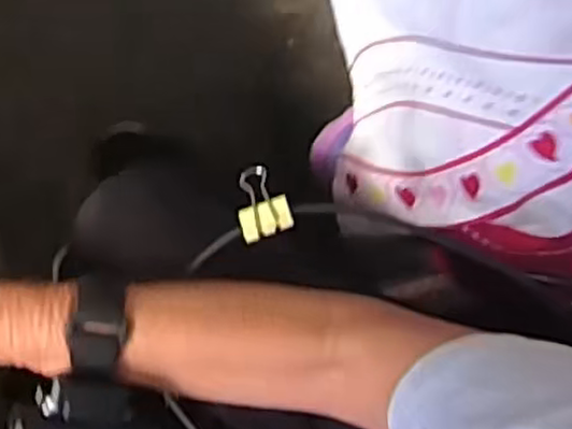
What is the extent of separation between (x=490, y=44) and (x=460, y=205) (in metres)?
0.10

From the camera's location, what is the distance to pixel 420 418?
0.29m

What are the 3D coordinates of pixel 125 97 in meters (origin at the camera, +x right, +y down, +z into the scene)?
(-0.181, -0.132, 0.837)

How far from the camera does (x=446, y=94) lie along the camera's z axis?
441 millimetres

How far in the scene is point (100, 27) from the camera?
0.82 meters

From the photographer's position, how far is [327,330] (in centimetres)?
35.3

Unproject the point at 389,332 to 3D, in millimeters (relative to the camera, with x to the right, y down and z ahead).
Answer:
(46, 52, 346)

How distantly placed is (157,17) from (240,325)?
0.56 metres

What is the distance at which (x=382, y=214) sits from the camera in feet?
1.72

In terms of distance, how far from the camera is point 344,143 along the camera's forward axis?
57.8 cm

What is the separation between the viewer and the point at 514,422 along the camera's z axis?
0.25 m

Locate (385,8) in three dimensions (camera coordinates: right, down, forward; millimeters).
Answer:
(64, -135, 490)

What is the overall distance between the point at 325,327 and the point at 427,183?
0.519ft

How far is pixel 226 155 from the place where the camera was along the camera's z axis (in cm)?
86.4

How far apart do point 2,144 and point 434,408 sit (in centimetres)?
65.4

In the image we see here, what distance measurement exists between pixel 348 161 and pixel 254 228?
0.19 meters

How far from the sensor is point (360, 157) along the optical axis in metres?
0.55
